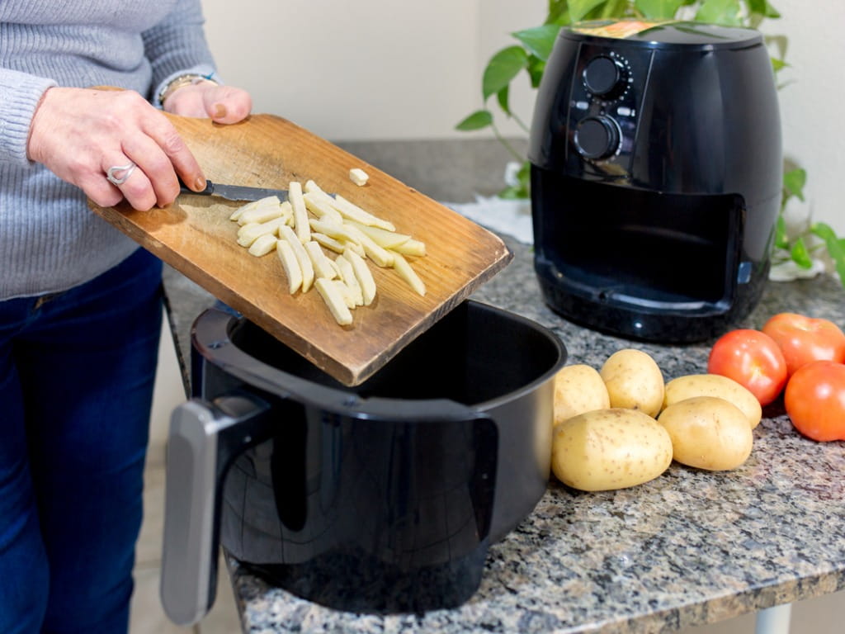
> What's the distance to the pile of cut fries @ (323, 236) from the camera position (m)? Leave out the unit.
1.042
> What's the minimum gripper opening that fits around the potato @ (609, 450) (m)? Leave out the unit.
0.058
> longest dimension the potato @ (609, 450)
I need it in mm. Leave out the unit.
87
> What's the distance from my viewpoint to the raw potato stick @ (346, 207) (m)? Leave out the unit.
1.081
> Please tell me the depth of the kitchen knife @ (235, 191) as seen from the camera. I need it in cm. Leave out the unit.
109.1
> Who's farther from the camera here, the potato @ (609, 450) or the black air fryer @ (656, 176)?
black air fryer
